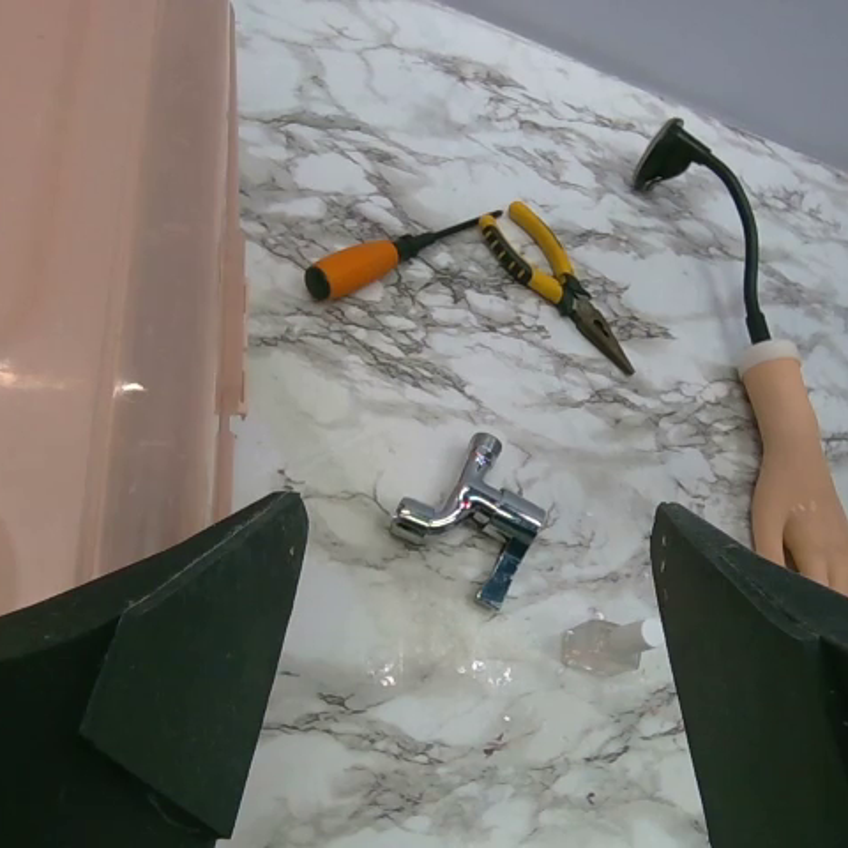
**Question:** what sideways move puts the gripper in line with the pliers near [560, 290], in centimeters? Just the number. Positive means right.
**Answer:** 5.1

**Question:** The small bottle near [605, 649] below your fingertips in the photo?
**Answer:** yes

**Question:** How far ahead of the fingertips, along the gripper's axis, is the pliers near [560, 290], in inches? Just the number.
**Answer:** 13.1

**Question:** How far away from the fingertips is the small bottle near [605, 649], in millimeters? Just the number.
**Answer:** 260

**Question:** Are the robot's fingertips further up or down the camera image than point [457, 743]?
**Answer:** up

